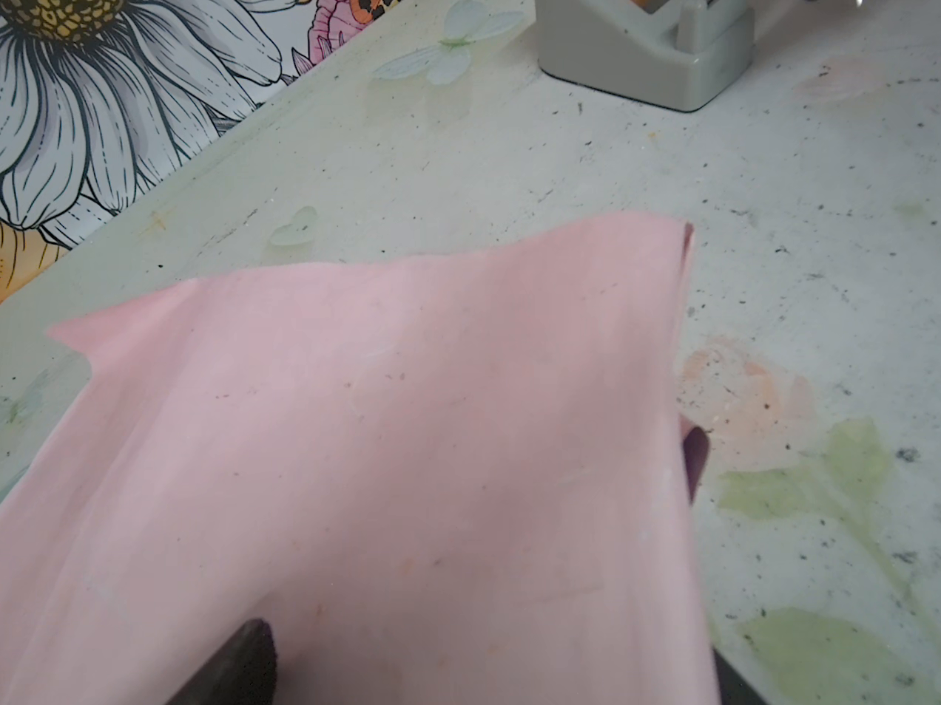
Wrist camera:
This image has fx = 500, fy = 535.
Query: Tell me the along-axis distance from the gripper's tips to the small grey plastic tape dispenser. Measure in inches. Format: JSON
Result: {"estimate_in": 9.3}
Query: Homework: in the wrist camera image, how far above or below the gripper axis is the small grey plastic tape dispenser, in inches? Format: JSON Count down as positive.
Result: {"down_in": -4.6}
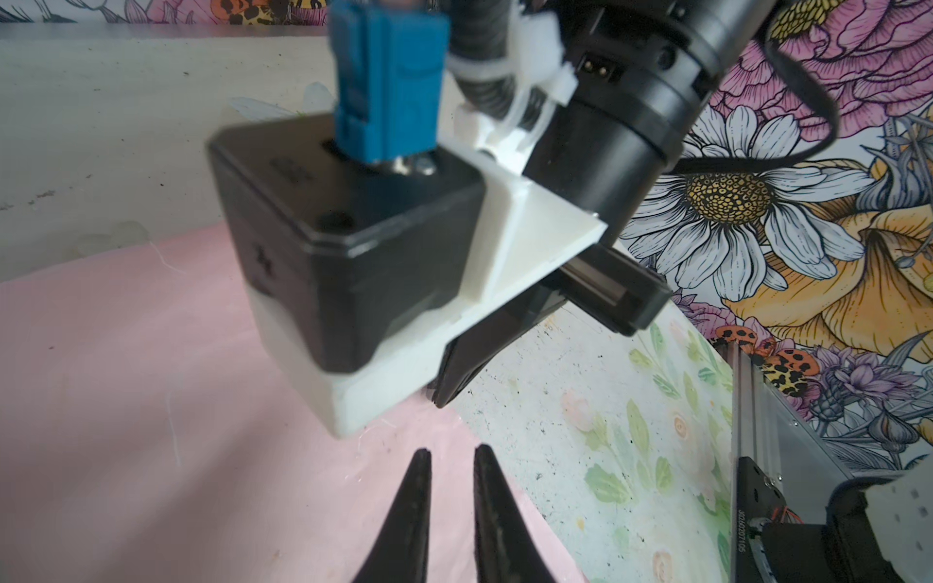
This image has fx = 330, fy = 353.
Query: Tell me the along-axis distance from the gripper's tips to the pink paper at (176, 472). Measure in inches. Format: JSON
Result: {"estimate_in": 0.6}
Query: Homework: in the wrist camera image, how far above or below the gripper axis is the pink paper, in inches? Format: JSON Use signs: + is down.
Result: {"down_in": 0.8}
